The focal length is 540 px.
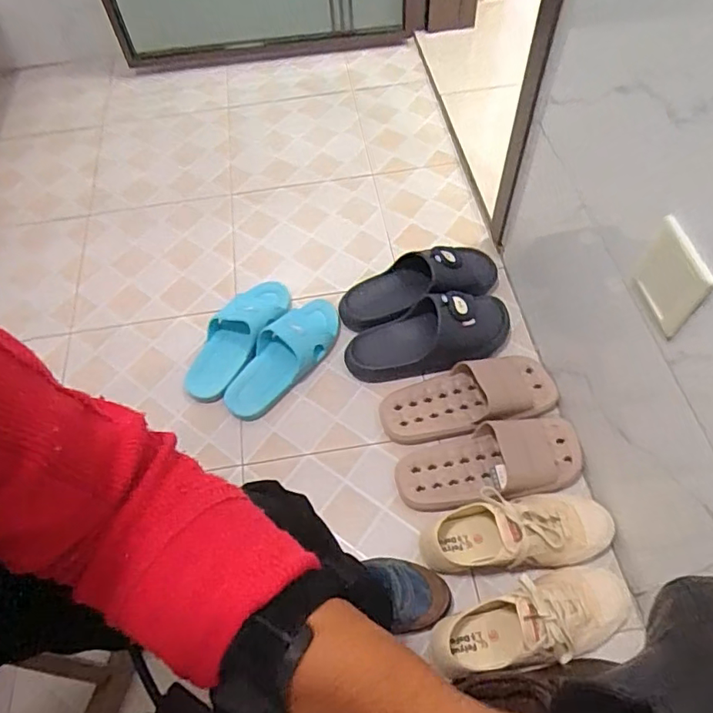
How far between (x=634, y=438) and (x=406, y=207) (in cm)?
62.1

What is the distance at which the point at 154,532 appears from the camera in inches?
10.56

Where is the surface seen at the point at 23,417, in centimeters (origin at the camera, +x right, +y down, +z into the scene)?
(-14.0, 2.6, 22.7)

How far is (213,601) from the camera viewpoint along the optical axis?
0.25 meters

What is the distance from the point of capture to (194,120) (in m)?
1.46

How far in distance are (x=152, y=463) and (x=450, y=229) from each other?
893mm

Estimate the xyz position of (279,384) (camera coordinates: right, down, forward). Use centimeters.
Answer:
(-12.7, 4.7, 89.8)

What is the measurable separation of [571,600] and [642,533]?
0.630ft

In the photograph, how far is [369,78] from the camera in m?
1.34

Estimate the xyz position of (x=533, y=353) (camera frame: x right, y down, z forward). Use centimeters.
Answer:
(29.7, -0.5, 90.8)

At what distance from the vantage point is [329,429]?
0.86 m

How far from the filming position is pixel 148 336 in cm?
100.7

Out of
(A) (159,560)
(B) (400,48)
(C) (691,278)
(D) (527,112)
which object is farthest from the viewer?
(B) (400,48)

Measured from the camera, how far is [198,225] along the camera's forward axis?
113.9cm

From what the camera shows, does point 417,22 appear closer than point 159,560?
No

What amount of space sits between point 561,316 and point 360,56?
92.9 cm

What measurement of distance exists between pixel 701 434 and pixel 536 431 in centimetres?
20.8

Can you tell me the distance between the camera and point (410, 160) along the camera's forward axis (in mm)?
1191

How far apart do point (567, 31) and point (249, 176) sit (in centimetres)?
74.6

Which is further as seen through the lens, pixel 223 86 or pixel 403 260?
pixel 223 86

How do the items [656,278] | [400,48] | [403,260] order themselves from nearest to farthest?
[656,278] → [403,260] → [400,48]

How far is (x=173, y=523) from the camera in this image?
272 millimetres

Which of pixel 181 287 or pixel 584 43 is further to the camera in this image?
pixel 181 287
